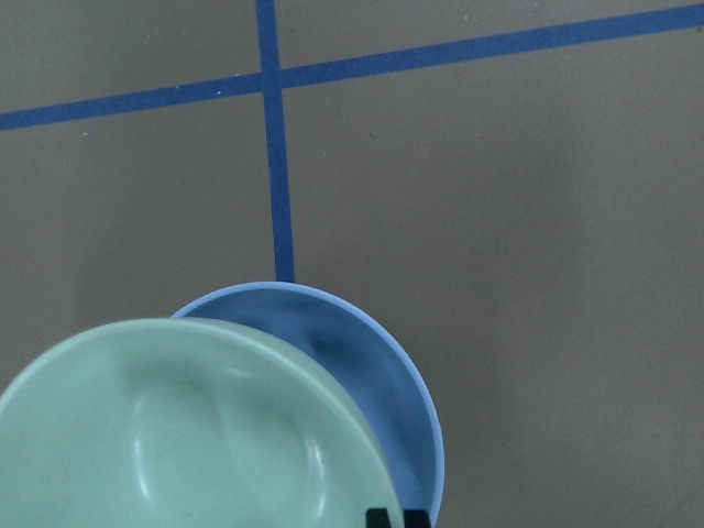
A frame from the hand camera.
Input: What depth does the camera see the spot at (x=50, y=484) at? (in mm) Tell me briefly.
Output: Looking through the camera, the spot at (x=50, y=484) is about 181 millimeters away.
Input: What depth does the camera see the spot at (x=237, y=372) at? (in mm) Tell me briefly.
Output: Looking through the camera, the spot at (x=237, y=372) is about 187 millimeters away.
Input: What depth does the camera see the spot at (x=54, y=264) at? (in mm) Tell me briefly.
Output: Looking through the camera, the spot at (x=54, y=264) is about 283 millimeters away.
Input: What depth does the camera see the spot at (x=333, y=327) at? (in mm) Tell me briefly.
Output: Looking through the camera, the spot at (x=333, y=327) is about 233 millimeters away.
